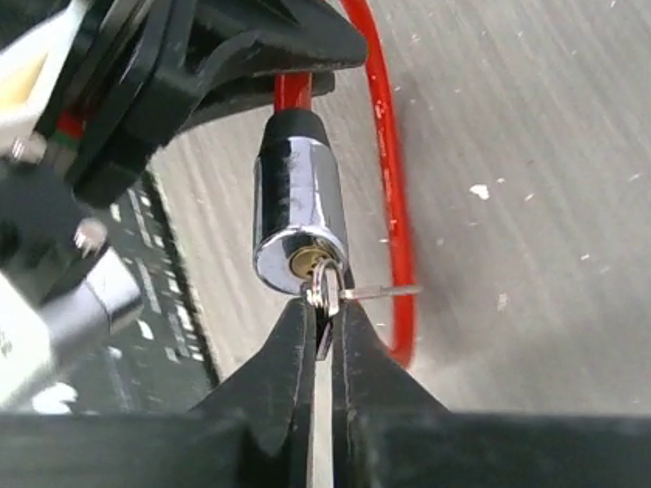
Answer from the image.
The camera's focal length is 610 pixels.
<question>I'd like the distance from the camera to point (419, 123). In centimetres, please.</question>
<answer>Looking through the camera, point (419, 123) is about 36.8 centimetres away.</answer>
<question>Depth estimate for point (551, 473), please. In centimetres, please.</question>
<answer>In this image, the depth of point (551, 473) is roughly 3.2 centimetres.</answer>
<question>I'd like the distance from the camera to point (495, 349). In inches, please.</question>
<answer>Point (495, 349) has a depth from the camera of 13.3 inches.</answer>
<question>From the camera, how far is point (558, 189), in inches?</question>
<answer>Point (558, 189) appears at a camera distance of 13.3 inches.</answer>
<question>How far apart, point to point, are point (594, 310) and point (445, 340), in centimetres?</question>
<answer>A straight line from point (594, 310) to point (445, 340) would be 8.1 centimetres long.</answer>
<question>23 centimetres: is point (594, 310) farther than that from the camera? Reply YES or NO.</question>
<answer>YES</answer>
